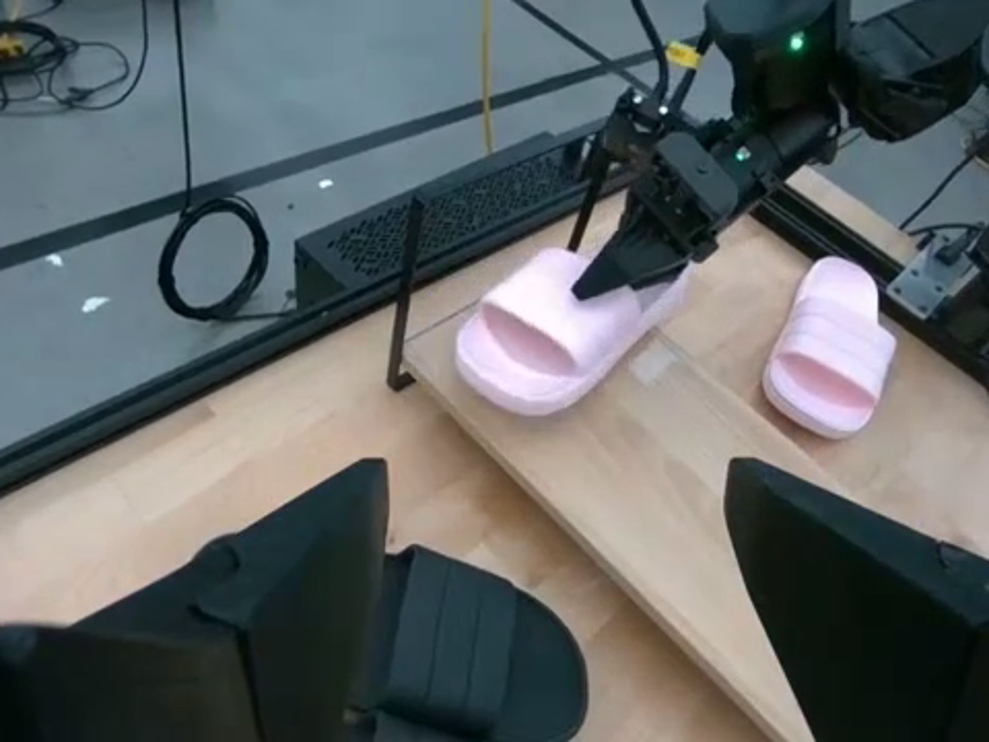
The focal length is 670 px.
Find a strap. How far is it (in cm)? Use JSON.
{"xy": [446, 687], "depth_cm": 34.6}
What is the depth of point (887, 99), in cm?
40.5
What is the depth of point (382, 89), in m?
2.478
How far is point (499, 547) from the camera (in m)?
0.467
